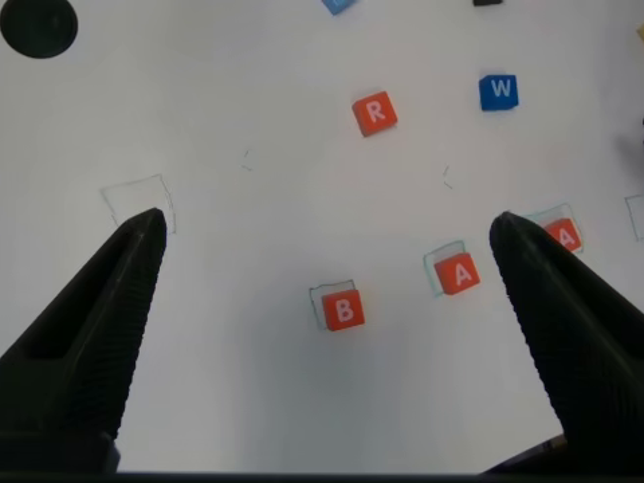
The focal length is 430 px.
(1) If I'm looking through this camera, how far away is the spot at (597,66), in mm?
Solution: Close to 460 mm.
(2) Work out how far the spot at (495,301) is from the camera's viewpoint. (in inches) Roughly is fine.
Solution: Maybe 16 in.
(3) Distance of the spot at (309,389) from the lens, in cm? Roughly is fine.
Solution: Somewhere near 37 cm.
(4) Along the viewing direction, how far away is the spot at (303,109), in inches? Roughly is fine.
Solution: Approximately 15 in.
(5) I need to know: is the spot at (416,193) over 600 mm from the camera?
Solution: no
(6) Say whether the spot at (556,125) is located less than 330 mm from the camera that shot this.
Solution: no
